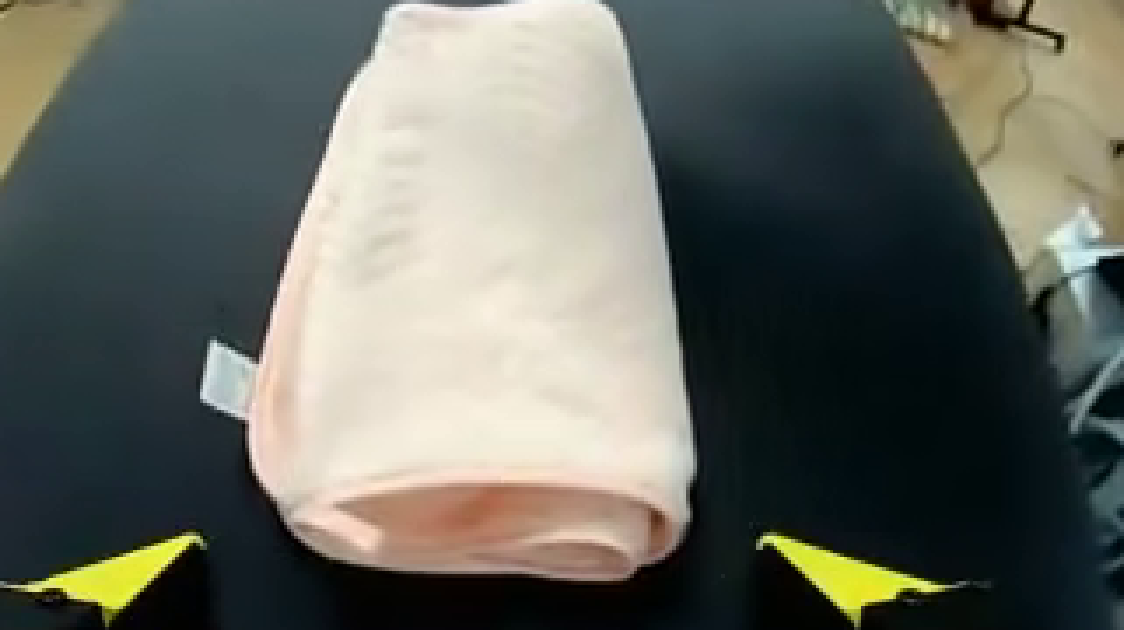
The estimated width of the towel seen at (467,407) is 18.8 cm.
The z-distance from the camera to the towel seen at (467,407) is 28.2 cm.
